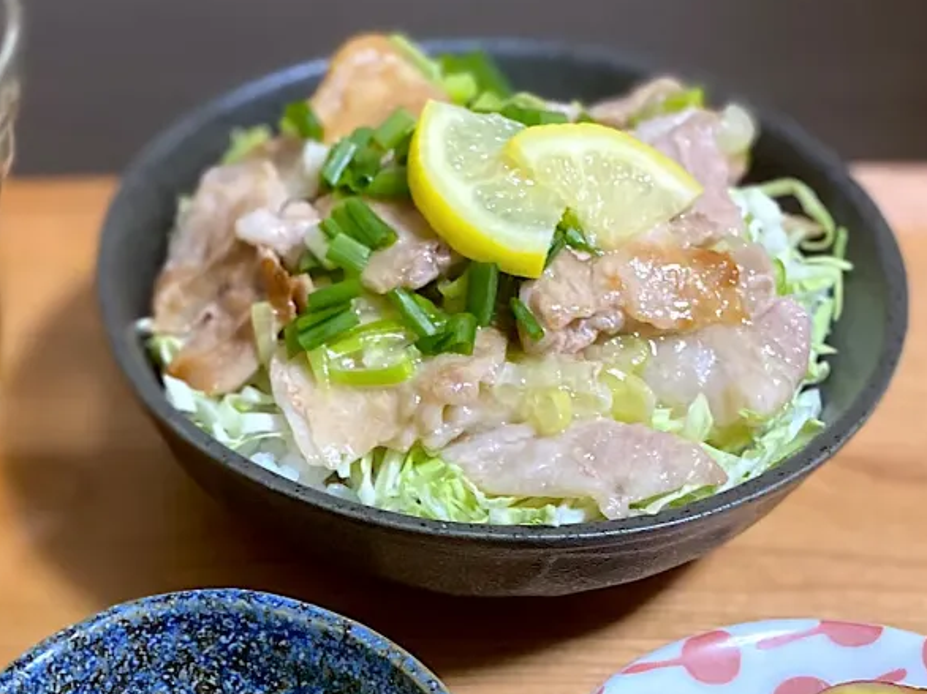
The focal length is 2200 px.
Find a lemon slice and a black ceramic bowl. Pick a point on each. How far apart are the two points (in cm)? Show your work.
Lemon slice: pixel (605, 177), depth: about 42.5 cm
Black ceramic bowl: pixel (497, 546), depth: about 40.0 cm
Gap in the image plane: about 7.7 cm
Depth gap = 42.5 - 40.0 = 2.5 cm
Total distance = sqrt(gap in the image plane^2 + depth gap^2) = sqrt(7.7^2 + 2.5^2) = 8.1 cm
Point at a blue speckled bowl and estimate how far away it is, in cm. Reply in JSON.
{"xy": [177, 690], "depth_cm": 41.4}
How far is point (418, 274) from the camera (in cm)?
42.3
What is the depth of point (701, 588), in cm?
45.5
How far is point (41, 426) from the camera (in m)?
0.50
